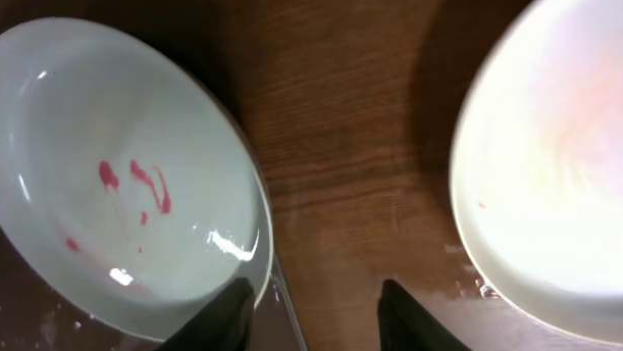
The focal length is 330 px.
### What distance separates the plain plate at (561, 164) from the camera?
roughly 16.2 cm

### How far back from the lens is the point at (168, 54)?
roughly 18.2 cm

### Would you say the point at (27, 316) sits under 40 cm away from the camera? Answer yes or no.
yes

### What's the distance to the point at (335, 82) from the camera position?
roughly 17.1 cm

### quick q: the point at (203, 174) farther from cam than the point at (530, 44)? Answer yes or no.
yes

